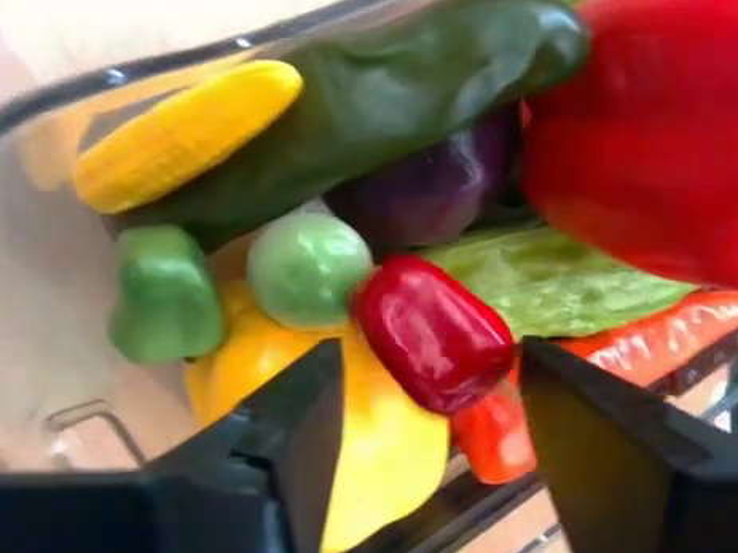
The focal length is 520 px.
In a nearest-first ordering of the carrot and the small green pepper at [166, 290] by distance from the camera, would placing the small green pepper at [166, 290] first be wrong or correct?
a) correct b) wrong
a)
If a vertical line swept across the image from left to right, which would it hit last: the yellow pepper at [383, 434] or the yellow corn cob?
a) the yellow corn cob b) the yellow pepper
b)
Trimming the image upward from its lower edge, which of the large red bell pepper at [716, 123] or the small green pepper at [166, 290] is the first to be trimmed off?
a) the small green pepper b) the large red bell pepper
a)
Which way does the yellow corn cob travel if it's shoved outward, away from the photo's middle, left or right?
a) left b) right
a)
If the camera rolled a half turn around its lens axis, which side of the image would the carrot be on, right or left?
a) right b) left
b)
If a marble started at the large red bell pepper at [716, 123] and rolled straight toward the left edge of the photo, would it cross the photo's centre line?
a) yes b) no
a)
